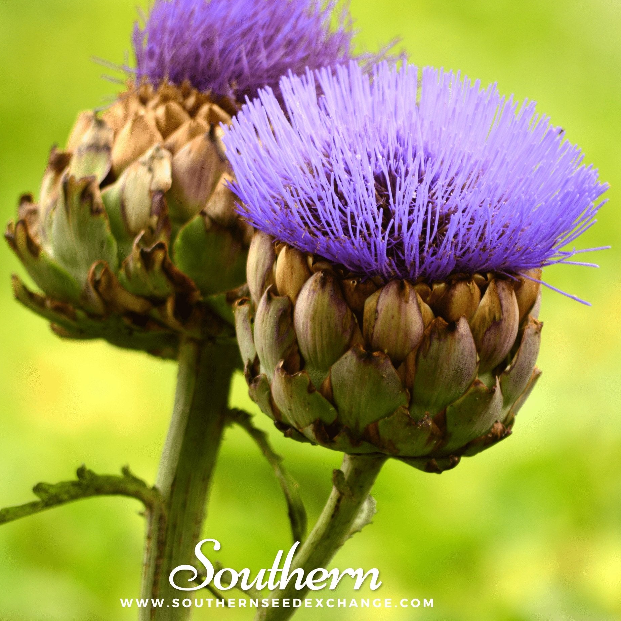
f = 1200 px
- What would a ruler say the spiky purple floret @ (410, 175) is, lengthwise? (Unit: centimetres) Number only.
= 9.6
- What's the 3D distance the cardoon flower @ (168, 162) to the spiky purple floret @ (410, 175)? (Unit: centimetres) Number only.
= 7.7
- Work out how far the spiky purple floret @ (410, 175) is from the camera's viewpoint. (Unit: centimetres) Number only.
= 29.7
